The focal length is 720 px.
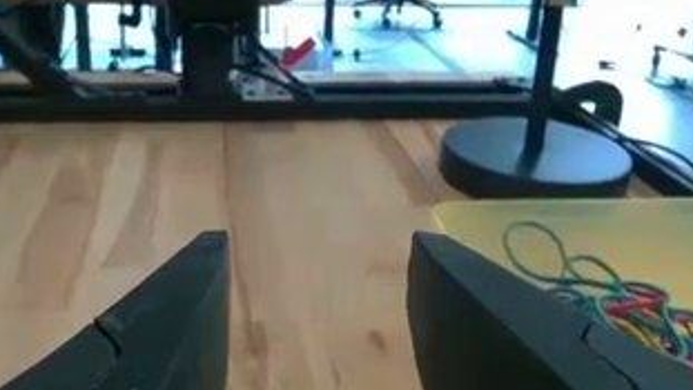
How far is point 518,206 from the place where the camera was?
1.405 ft

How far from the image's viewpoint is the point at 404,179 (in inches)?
24.43

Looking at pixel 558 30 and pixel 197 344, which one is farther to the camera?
pixel 558 30

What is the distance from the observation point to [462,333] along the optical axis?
89 mm

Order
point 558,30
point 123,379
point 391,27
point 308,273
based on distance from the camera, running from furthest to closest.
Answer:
point 391,27 > point 558,30 > point 308,273 > point 123,379

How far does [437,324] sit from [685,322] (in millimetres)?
341

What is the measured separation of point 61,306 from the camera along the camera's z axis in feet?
1.35

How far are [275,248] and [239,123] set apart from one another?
0.847ft

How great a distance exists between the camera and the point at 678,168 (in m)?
0.63

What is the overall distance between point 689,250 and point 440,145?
28.2 centimetres

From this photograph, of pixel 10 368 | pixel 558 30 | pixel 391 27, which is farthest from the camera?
pixel 391 27

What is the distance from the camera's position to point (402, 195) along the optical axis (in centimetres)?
59.1

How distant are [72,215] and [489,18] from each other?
4.74m

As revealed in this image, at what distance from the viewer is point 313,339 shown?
40.7cm

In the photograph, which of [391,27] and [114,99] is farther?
[391,27]

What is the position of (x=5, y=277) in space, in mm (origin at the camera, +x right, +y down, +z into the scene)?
(-212, 52, 435)

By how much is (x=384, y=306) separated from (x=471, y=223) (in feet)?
0.24

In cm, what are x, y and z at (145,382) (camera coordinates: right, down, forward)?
(-1.8, 1.6, 6.3)

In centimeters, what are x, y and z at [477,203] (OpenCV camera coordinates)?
(7.3, 0.4, 42.3)

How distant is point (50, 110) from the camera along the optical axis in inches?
27.04

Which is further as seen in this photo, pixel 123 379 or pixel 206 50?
pixel 206 50

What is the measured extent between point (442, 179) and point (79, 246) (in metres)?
0.30

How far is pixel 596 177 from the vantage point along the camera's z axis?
0.58 meters
